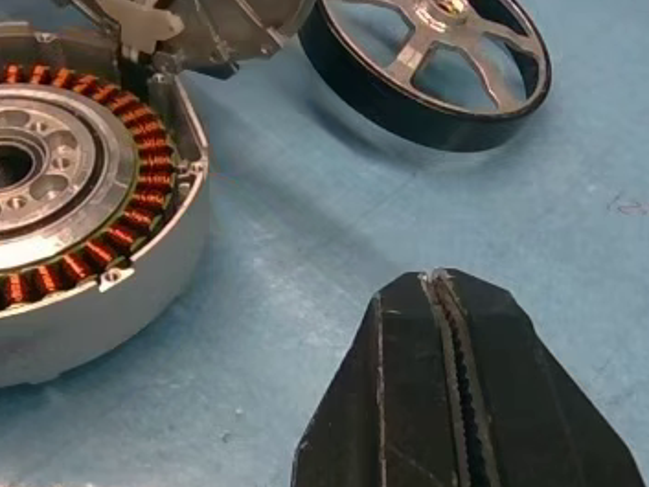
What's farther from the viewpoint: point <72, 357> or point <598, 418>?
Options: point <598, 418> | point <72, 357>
point <72, 357>
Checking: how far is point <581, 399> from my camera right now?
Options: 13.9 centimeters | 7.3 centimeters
7.3 centimeters
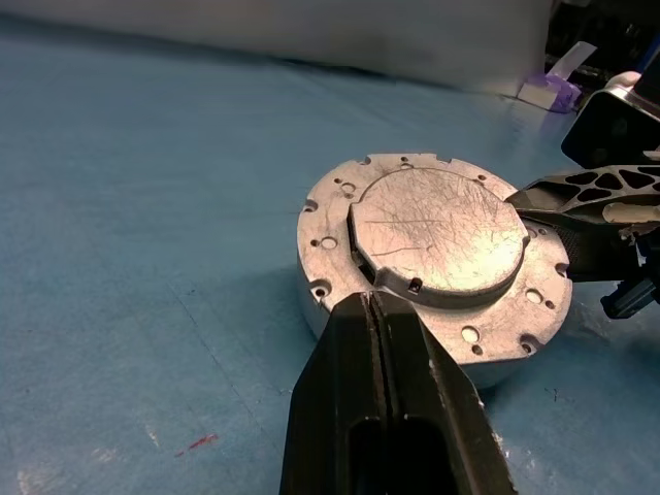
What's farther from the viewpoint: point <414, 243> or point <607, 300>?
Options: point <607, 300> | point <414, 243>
point <607, 300>
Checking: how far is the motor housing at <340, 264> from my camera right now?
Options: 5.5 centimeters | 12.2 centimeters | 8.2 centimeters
12.2 centimeters
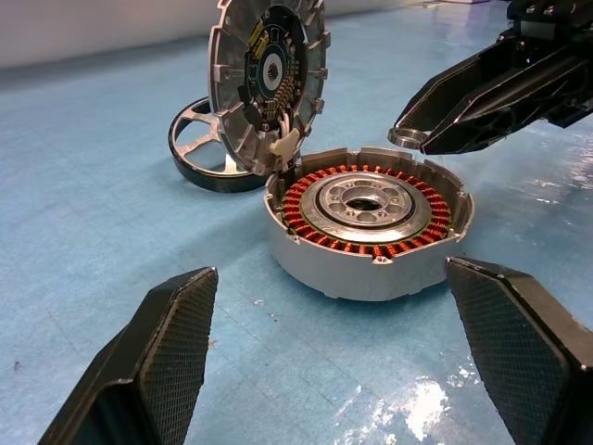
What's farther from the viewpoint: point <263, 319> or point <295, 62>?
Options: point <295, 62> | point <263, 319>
point <295, 62>
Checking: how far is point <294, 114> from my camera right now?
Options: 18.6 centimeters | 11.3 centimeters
18.6 centimeters
